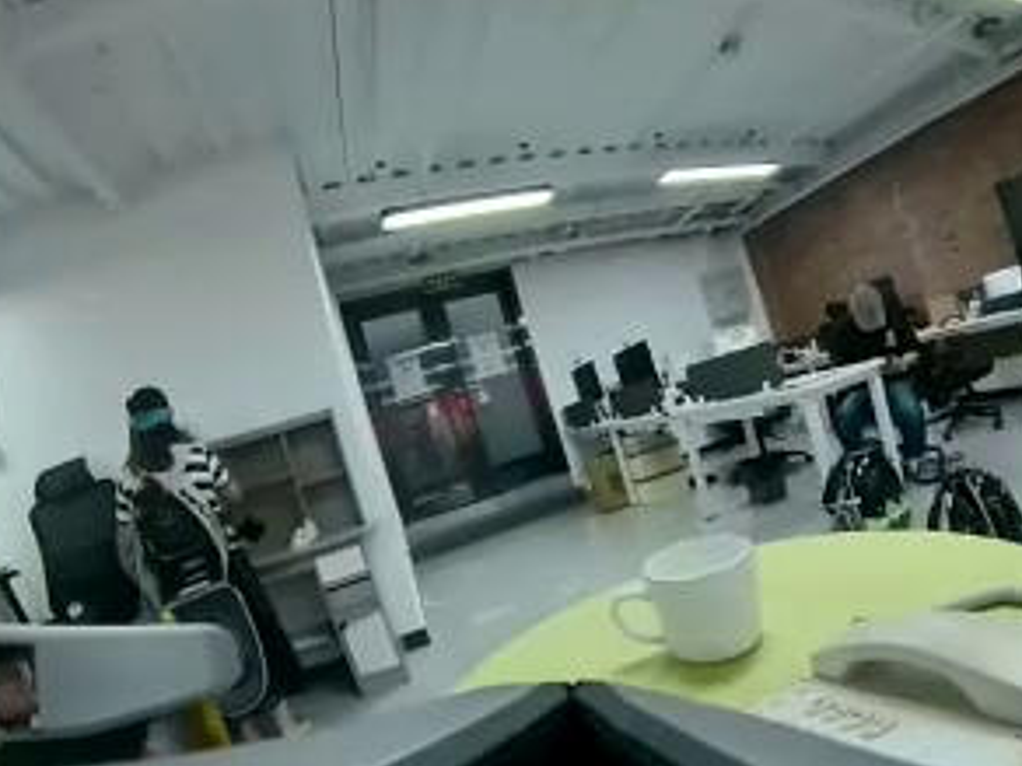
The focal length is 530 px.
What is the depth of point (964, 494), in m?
1.449
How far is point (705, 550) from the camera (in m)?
0.478
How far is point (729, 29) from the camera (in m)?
2.565
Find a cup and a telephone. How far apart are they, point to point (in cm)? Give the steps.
Cup: pixel (701, 592), depth ≈ 41.7 cm
Telephone: pixel (992, 697), depth ≈ 17.9 cm
Offset in the image plane ≈ 7.9 cm
Depth offset = 41.7 - 17.9 = 23.8 cm
Distance = sqrt(offset in the image plane^2 + depth offset^2) = sqrt(7.9^2 + 23.8^2) = 25.1 cm
